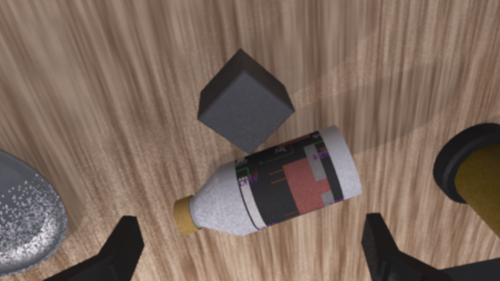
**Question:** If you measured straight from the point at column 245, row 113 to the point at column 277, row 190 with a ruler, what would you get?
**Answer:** 6.7 cm.

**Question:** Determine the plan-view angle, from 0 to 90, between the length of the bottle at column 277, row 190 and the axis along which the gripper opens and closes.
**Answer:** 18 deg.

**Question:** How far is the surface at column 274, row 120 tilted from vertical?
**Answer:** 90 deg.

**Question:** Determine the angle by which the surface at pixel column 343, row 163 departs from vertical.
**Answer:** 54 deg.

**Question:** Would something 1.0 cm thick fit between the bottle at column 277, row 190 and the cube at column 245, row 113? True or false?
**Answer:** True.

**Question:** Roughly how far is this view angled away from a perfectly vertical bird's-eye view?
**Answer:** 33 deg.

